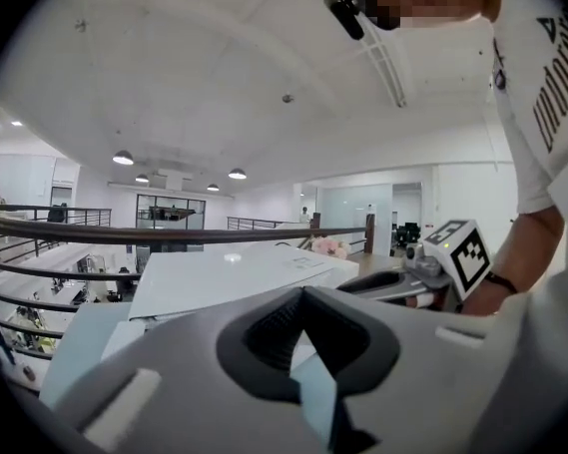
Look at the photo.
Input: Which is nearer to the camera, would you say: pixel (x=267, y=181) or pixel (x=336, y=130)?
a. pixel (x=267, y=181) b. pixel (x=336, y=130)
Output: b. pixel (x=336, y=130)
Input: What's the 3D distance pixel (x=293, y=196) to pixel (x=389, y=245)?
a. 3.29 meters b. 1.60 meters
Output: a. 3.29 meters
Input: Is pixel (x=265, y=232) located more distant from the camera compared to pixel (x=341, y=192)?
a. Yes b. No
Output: b. No
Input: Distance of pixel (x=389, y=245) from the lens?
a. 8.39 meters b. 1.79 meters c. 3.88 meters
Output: c. 3.88 meters
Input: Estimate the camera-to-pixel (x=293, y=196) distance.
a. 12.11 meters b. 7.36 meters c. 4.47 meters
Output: c. 4.47 meters
